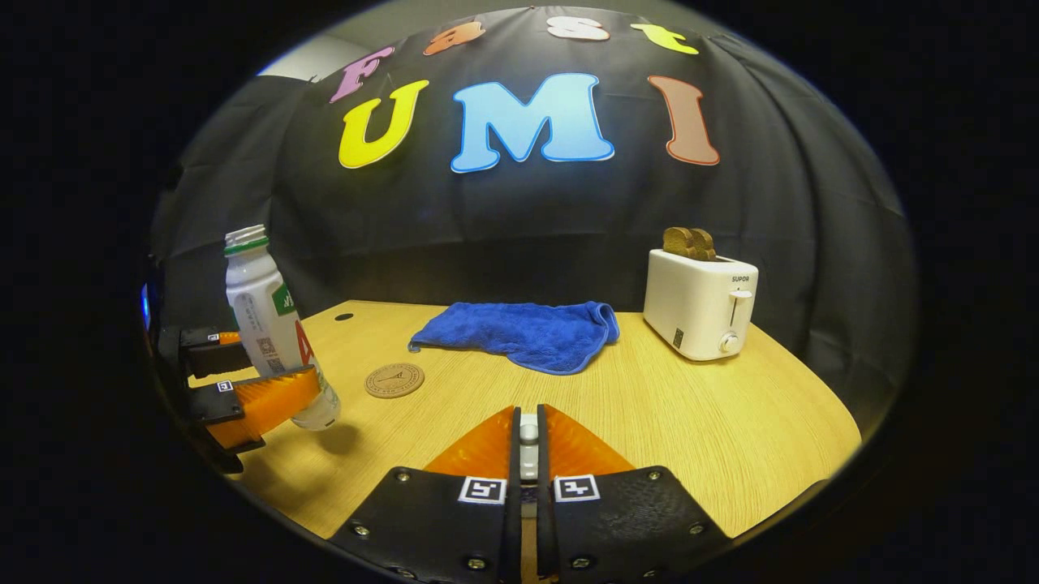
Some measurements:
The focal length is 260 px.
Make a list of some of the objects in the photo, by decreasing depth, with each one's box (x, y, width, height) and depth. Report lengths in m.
1. blue letter M: [451, 73, 163, 100]; 0.477 m
2. blue towel: [408, 302, 211, 73]; 0.414 m
3. round wooden coaster: [365, 363, 60, 35]; 0.317 m
4. white toaster: [644, 249, 114, 112]; 0.300 m

